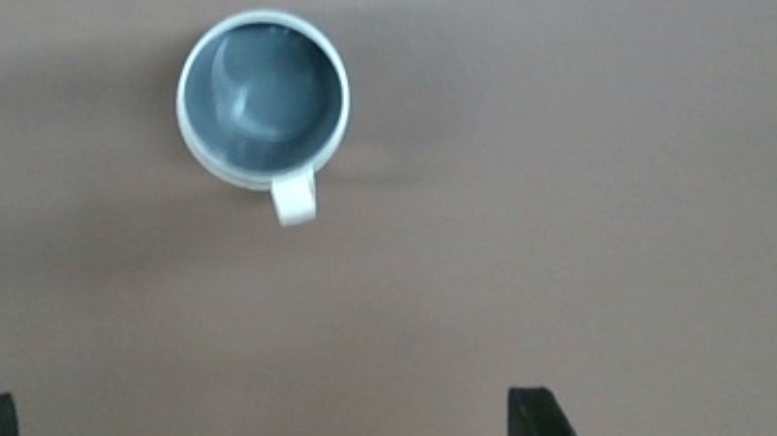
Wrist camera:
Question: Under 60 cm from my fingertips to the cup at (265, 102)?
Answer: yes

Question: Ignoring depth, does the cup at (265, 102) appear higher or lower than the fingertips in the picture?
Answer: higher

